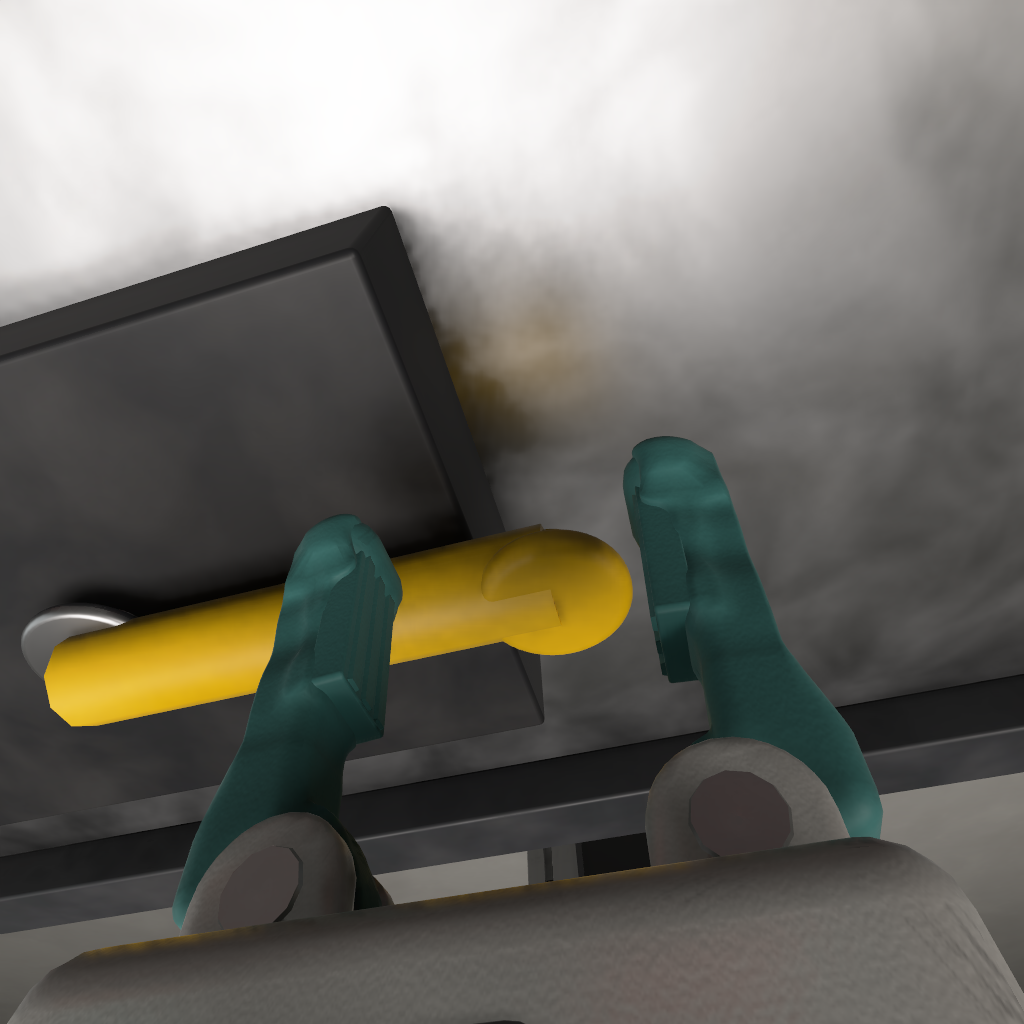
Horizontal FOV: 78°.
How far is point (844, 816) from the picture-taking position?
0.198 ft

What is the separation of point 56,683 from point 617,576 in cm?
14.2

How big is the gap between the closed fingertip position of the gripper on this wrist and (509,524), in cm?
10.4

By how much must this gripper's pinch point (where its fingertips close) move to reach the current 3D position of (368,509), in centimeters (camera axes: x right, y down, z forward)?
(-3.6, -0.4, 3.8)

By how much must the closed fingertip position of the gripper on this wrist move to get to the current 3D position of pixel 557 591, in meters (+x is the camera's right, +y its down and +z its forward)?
(0.011, 0.015, 0.018)

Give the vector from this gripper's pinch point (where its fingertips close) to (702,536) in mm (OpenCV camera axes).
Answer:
(30, 1, -29)

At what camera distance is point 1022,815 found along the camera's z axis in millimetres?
1728

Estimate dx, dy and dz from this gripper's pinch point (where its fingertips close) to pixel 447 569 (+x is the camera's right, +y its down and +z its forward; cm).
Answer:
(-1.4, 1.0, 2.3)

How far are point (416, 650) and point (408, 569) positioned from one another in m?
0.02

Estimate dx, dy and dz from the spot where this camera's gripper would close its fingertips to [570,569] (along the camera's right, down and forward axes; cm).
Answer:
(1.4, 1.0, 1.4)

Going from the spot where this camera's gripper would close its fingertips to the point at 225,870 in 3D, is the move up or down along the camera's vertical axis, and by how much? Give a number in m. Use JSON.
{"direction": "down", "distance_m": 0.037}

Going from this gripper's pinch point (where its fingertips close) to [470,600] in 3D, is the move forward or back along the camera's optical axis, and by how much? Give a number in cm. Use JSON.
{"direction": "forward", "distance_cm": 2.0}

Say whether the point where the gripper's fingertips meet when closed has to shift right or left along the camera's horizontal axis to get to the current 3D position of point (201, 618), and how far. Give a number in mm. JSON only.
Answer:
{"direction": "left", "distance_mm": 76}

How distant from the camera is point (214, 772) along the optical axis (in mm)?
226

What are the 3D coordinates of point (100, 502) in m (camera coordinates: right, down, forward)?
(-0.103, -0.002, 0.158)

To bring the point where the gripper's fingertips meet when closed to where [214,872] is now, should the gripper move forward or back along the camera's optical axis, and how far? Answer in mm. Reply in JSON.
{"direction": "back", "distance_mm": 53}

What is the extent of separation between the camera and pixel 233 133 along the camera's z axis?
0.511 ft

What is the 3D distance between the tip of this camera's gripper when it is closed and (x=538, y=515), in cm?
10.2

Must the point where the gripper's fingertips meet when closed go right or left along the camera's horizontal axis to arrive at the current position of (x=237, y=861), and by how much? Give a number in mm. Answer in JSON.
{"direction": "left", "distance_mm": 30}

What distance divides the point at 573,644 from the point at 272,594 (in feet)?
0.25
